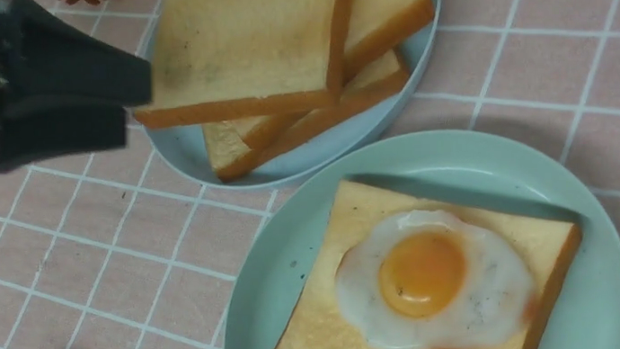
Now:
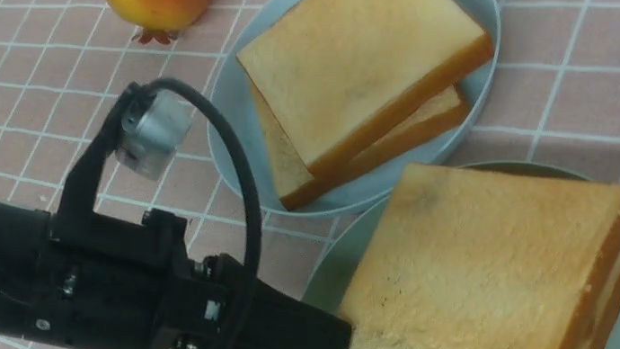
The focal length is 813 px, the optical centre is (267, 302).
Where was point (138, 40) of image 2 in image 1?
[66, 0]
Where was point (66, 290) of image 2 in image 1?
moved
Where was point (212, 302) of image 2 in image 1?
moved
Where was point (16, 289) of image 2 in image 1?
moved
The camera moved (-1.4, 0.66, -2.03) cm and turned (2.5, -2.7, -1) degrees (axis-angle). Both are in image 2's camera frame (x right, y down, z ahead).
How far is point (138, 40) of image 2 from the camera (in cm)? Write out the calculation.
Same point in image 1: (66, 0)
Lens distortion: small
Without the rotation = (66, 0) rotated by (-2.5, 2.7, 1) degrees = (114, 40)
Disparity in x = 114 - 138 = -24 px
Pixels from centre = 114 - 267 = -153 px
Depth = (focal length × move right - pixels from centre × move ahead) / disparity = (813 × (-1.4) - (-153) × (-2.03)) / (-24) = (-1138.2 - 310.59) / (-24) = -1448.79 / (-24) = 60.4 cm
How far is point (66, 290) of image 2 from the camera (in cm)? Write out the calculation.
Same point in image 1: it moved, so can't triangulate
Depth ≈ 31.6 cm
